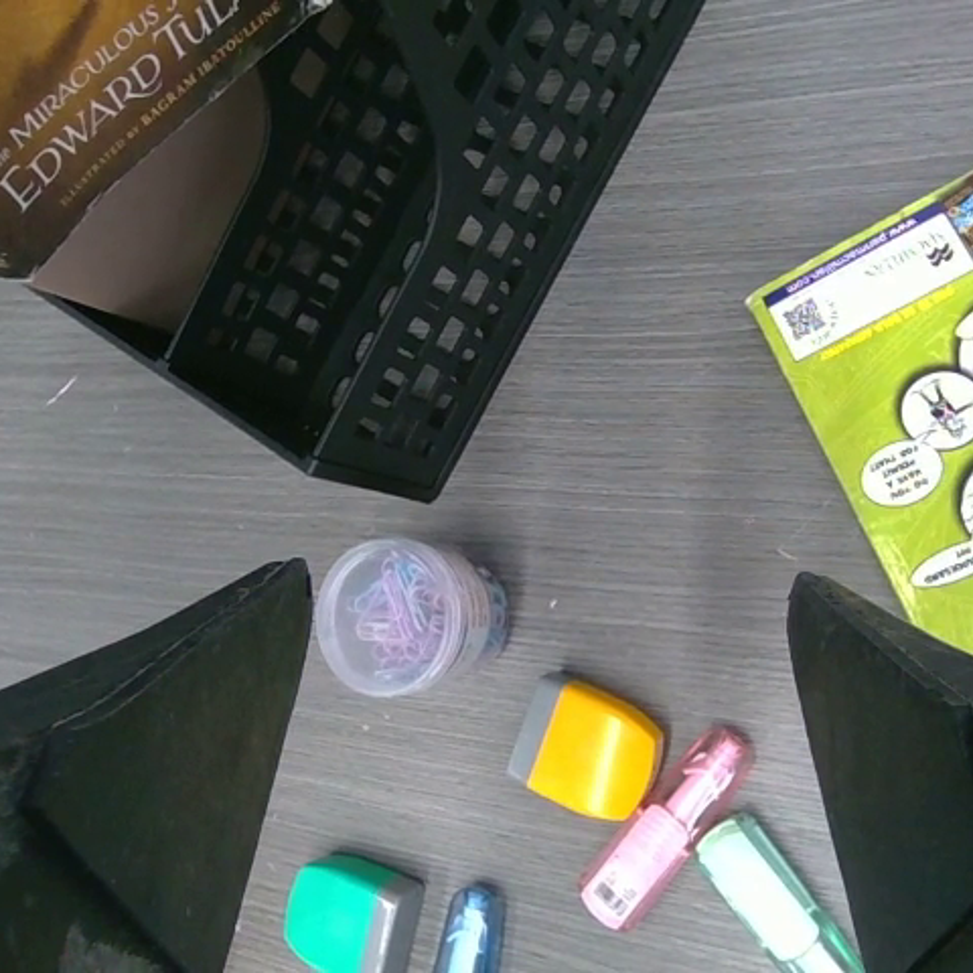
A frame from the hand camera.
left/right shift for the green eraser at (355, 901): left by 80 millimetres
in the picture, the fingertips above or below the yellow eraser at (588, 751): above
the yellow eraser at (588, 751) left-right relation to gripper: right
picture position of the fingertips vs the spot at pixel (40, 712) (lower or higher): higher
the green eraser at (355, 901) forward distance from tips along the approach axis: 13 millimetres
